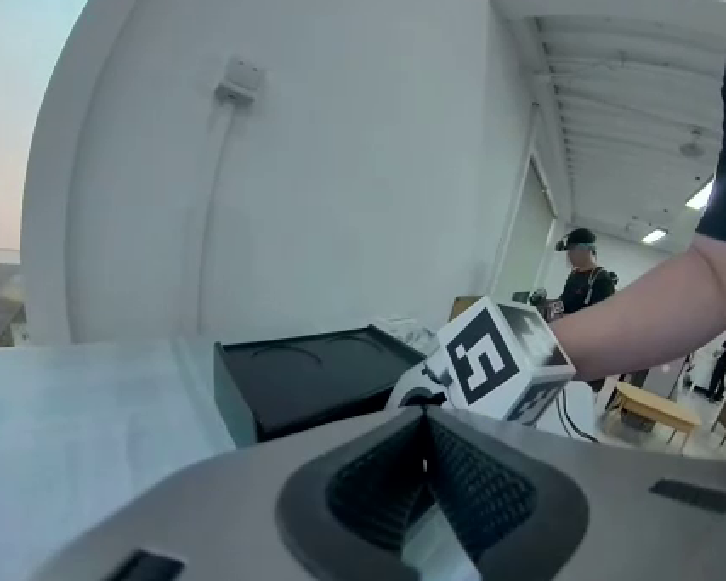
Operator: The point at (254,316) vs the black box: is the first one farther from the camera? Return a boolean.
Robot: True
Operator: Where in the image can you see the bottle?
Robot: This photo doesn't show any bottle.
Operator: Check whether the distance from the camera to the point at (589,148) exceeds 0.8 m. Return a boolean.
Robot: True
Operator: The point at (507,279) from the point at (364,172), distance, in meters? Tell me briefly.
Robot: I get 2.67 m.
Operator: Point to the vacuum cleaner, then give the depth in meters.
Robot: I can't tell, because I don't see any vacuum cleaner.
